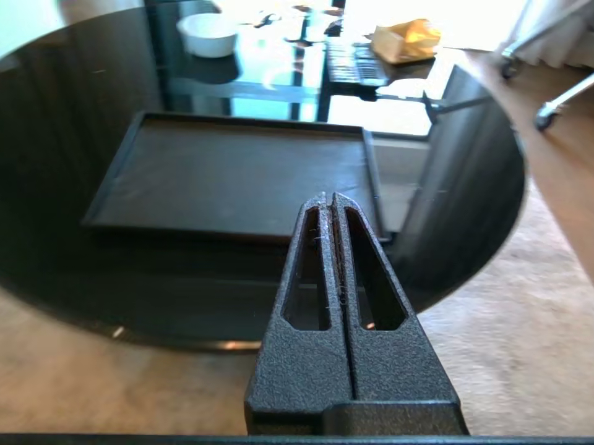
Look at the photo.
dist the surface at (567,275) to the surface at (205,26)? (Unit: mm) Around 1047 millimetres
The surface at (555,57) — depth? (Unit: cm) Around 189.4 centimetres
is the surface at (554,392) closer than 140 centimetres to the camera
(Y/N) Y
